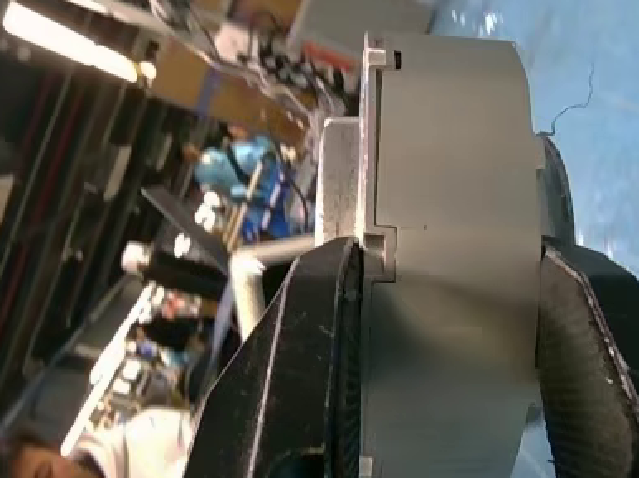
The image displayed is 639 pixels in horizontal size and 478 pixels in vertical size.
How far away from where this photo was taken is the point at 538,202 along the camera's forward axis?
91 mm

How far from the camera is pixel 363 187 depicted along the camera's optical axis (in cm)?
9.4

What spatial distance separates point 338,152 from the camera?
112 mm

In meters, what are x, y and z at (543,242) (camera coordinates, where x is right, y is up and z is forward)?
(0.032, -0.001, 0.091)

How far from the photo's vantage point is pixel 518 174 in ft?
0.305

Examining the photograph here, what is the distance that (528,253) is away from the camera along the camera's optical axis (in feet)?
0.291

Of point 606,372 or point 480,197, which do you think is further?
point 480,197

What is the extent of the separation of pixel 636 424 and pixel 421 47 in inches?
2.59

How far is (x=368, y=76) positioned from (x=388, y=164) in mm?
16

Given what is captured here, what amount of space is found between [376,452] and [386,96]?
55 millimetres

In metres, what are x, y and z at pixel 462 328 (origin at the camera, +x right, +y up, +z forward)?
(0.020, -0.012, 0.090)

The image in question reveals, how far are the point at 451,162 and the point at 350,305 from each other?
29 mm

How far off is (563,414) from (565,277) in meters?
0.016

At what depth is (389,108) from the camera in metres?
0.098

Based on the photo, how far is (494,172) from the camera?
0.305 ft

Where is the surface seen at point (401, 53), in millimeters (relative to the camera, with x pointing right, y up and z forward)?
(13, 30, 103)

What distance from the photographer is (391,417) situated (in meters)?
0.098

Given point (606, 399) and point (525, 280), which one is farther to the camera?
point (525, 280)

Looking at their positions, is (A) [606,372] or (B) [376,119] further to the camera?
(B) [376,119]

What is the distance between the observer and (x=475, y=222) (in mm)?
90
